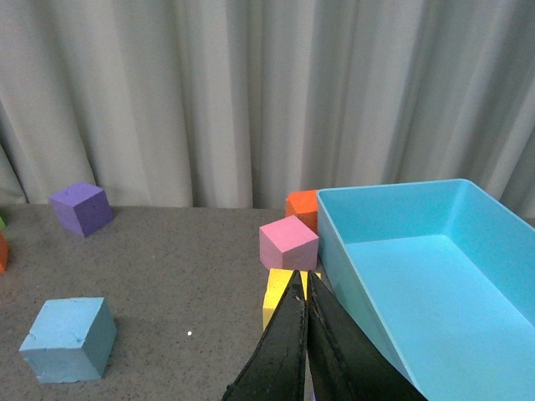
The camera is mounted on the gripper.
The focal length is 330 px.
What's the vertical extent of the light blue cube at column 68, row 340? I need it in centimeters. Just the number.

6.3

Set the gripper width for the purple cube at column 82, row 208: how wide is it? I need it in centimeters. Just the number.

8.6

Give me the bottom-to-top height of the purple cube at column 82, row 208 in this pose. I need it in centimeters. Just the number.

6.2

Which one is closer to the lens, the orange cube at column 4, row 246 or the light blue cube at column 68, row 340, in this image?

light blue cube

